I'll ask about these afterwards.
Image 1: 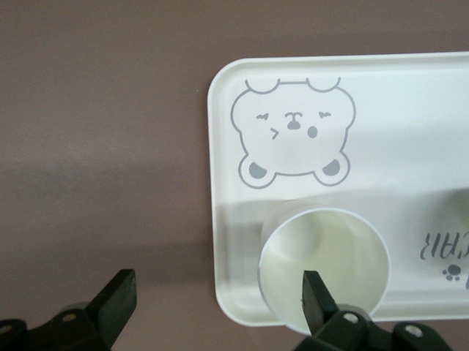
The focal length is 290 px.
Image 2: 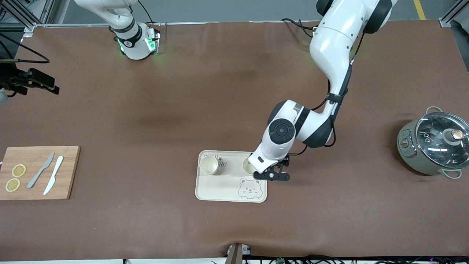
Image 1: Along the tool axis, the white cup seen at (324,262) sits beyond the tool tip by 7.8 cm.
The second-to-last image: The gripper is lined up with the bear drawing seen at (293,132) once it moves 5.7 cm right and 9.4 cm up.
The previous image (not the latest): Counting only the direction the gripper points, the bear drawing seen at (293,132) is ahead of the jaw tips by 8.1 cm.
